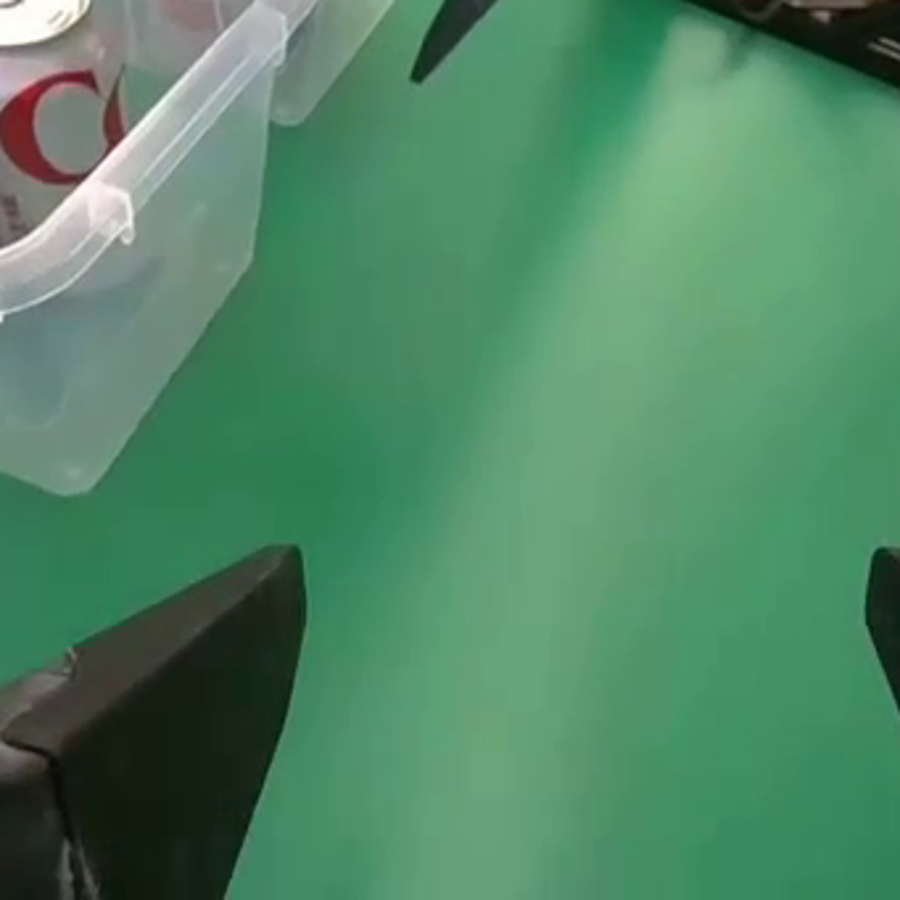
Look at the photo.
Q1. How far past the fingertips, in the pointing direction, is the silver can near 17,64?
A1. 18.1cm.

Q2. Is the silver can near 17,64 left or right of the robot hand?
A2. Left.

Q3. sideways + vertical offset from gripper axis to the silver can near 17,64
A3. Left 16.1cm, up 7.3cm.

